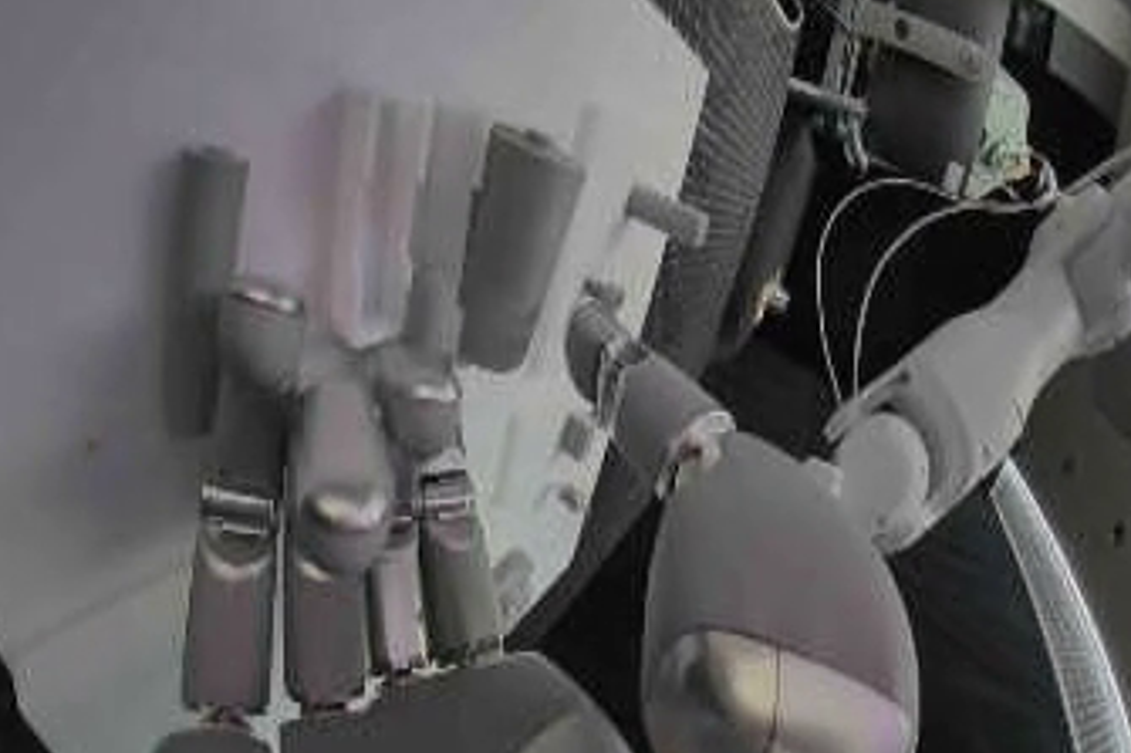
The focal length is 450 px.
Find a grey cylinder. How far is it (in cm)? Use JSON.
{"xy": [528, 187], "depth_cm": 12.4}
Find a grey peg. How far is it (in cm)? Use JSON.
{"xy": [673, 221], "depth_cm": 21.6}
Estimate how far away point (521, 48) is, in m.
0.14
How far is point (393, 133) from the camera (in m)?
0.12
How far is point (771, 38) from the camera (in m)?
0.38
